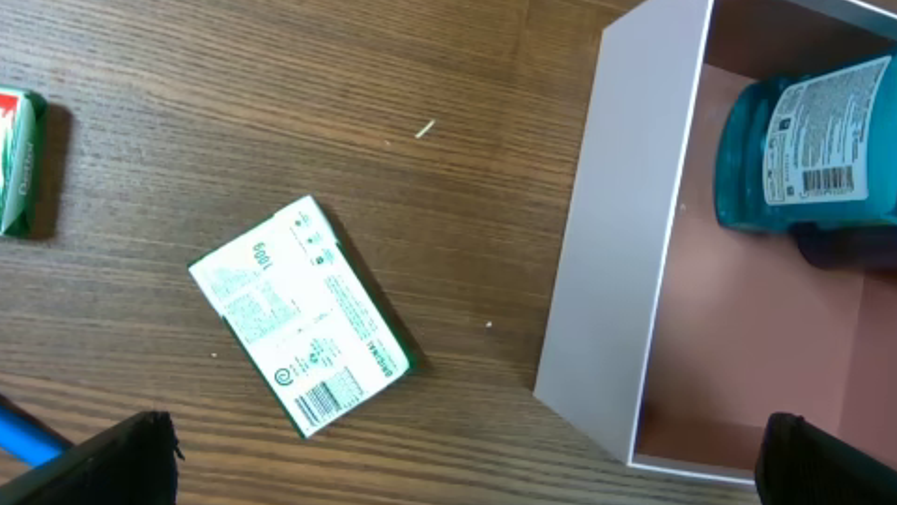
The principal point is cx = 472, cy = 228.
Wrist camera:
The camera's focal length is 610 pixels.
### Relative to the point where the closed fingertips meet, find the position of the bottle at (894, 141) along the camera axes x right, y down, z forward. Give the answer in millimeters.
[157, -65, 126]

